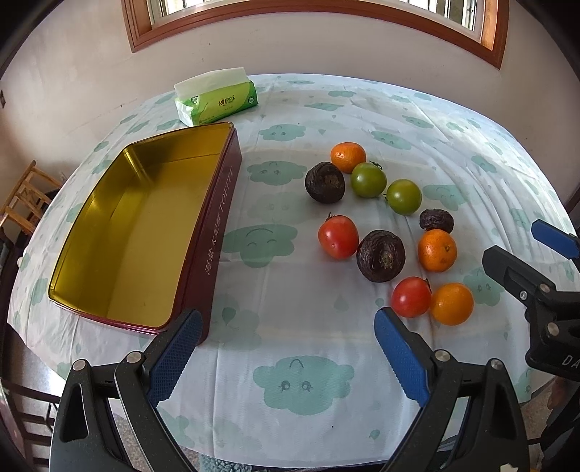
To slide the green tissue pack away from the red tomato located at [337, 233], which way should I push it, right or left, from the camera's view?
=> left
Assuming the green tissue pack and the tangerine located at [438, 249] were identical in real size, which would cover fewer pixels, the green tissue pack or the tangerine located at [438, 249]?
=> the green tissue pack
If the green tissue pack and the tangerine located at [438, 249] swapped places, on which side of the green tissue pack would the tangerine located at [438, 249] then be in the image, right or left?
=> left
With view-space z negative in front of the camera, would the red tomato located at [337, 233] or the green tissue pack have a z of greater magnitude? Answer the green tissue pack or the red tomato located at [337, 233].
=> the green tissue pack
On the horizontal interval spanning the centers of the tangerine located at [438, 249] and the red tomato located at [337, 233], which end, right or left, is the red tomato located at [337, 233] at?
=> left
